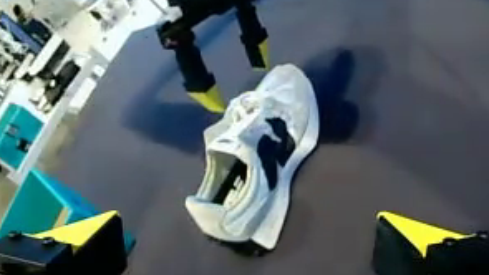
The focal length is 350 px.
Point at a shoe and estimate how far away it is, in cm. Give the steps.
Location: (266, 131)
Opposite edges: (205, 132), (295, 168)
Span in pixels = sqrt((295 - 205)**2 + (168 - 132)**2) = 97 px
Physical span ~ 13.2 cm
Distance = focal length * physical span / span in pixels = 350 * 13.2 / 97 = 47.6 cm
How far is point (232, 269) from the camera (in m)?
0.431
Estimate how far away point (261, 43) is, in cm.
41.2
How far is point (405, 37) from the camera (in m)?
0.509
